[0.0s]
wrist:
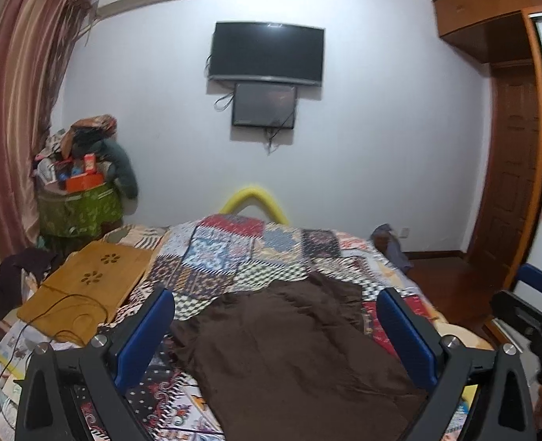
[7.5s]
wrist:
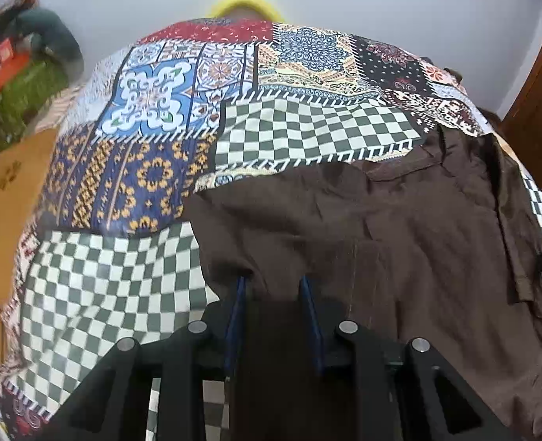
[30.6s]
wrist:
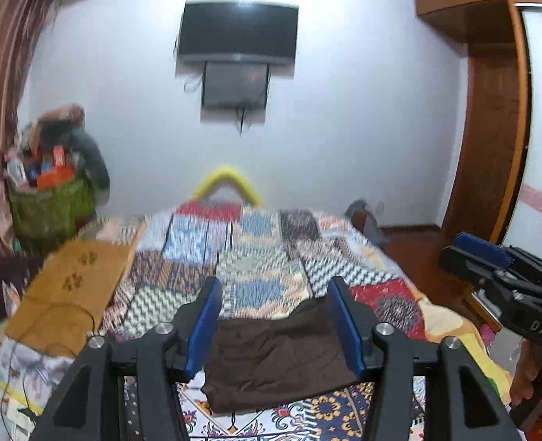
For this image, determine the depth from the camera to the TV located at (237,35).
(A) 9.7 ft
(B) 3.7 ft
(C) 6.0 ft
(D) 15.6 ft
B

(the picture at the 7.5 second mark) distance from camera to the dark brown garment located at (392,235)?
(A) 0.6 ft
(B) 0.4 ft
B

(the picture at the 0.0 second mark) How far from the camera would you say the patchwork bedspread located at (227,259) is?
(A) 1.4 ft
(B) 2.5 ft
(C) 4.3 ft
B

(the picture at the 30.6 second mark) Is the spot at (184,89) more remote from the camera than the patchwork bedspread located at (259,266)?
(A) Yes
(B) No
A

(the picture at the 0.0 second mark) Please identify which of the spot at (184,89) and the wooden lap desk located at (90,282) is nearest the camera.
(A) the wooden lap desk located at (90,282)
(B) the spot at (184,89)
A

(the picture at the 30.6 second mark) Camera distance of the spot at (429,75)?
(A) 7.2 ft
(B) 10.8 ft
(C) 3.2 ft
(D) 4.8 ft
D

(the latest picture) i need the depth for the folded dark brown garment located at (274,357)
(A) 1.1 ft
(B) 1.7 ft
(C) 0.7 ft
A

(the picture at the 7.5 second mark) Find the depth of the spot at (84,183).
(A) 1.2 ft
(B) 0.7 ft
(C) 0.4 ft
B

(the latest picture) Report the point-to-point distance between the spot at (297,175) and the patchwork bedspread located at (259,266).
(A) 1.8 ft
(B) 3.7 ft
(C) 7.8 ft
B

